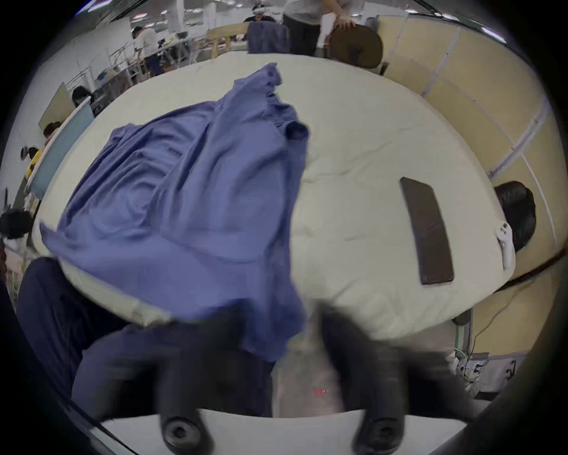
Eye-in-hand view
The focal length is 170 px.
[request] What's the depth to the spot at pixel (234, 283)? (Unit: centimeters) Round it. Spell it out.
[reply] eleven centimetres
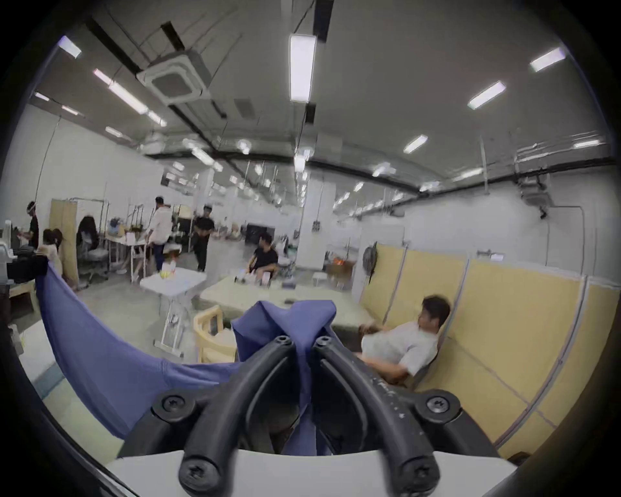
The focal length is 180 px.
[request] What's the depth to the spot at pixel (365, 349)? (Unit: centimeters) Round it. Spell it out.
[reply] one hundred twelve centimetres
